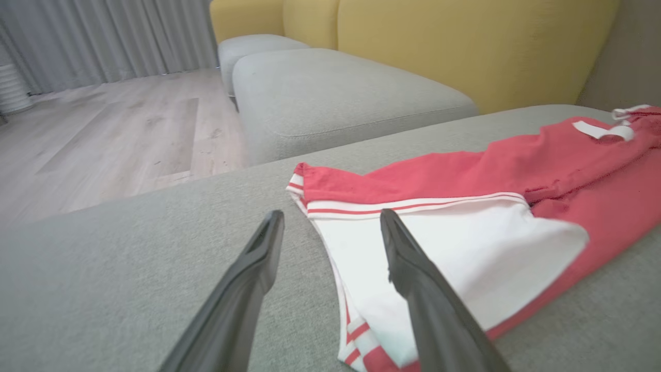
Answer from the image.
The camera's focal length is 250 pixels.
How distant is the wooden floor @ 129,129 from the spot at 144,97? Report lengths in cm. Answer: 77
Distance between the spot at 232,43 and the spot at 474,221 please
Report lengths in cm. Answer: 217
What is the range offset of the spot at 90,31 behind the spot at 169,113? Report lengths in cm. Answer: 74
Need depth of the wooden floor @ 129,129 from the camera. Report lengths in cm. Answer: 148
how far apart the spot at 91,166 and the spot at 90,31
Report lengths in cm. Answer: 240
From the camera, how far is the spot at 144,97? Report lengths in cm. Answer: 204
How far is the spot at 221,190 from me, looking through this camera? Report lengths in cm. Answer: 28
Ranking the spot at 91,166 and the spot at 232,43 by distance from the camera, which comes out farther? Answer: spot at 232,43
